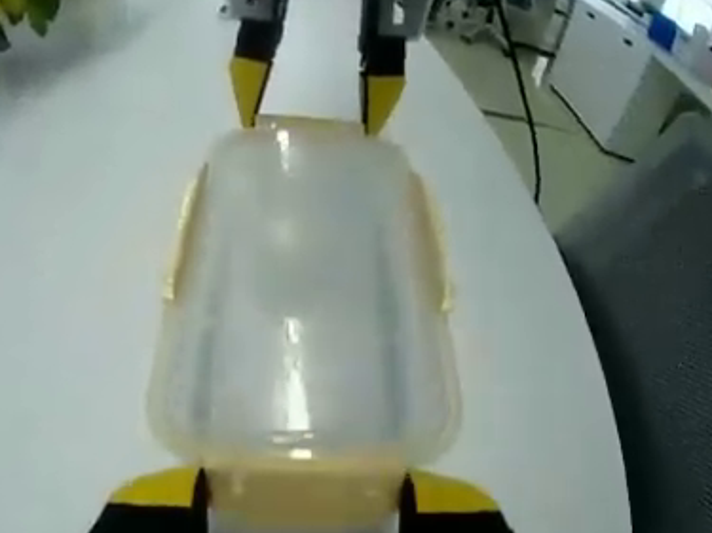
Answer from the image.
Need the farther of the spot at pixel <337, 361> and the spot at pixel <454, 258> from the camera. I think the spot at pixel <454, 258>.
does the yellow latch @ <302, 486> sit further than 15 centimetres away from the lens No.
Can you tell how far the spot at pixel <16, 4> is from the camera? I'd say 26.1 centimetres.
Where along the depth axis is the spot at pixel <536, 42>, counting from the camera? That's 317.3 centimetres.
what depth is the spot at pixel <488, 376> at Roughly 22.4 centimetres from the viewpoint.
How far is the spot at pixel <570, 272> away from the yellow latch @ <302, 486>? Somewhere around 28.7 centimetres.
